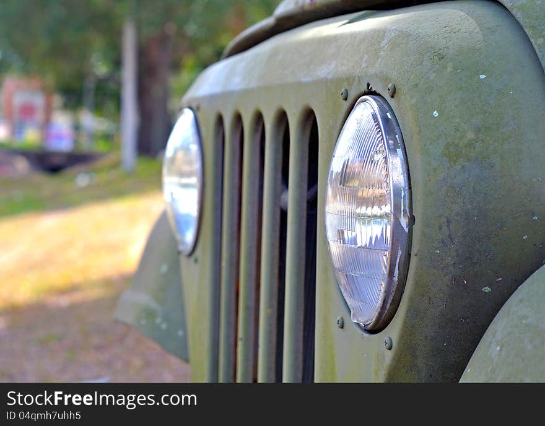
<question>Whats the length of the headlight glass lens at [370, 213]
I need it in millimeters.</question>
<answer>181 millimeters.</answer>
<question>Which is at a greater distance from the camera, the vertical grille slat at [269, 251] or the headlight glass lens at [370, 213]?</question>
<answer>The vertical grille slat.</answer>
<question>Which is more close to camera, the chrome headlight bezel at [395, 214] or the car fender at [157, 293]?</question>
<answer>The chrome headlight bezel.</answer>
